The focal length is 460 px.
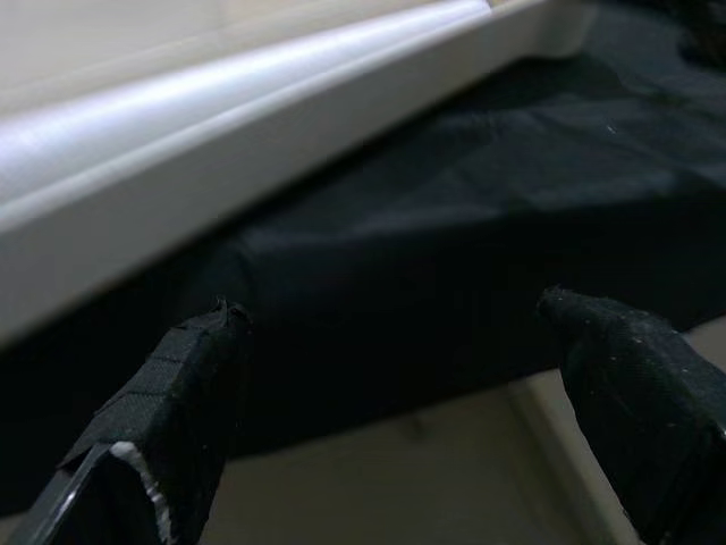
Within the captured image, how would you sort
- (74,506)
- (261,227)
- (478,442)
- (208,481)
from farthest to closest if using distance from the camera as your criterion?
1. (478,442)
2. (261,227)
3. (208,481)
4. (74,506)

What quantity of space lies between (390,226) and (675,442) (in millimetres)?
116

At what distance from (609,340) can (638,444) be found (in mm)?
17

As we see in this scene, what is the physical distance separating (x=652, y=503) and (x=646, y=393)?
0.016 m

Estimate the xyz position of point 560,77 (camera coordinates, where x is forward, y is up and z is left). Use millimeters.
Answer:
(254, 109, -108)

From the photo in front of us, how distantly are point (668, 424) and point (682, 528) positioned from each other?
15mm

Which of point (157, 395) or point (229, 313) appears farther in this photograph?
point (229, 313)

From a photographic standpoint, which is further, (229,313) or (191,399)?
(229,313)

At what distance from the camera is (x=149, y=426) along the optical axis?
6.1 cm

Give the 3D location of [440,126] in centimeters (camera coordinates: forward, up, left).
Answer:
(20.9, 6.7, -3.3)

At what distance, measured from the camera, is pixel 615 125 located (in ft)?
0.717

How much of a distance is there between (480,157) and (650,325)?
0.427ft

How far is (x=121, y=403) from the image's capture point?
0.066 metres

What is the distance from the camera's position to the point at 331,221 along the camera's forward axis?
6.47 inches

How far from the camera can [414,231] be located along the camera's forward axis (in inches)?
6.53

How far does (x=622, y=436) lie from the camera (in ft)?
0.241

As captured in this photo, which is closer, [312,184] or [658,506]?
[658,506]

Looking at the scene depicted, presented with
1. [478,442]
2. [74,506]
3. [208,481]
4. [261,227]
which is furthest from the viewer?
[478,442]

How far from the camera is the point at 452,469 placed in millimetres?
826

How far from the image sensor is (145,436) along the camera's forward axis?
0.060m

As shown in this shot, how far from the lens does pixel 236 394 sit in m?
0.090

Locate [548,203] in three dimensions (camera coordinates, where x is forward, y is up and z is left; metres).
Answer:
(0.174, 0.026, -0.069)

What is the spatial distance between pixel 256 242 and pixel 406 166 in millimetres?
69
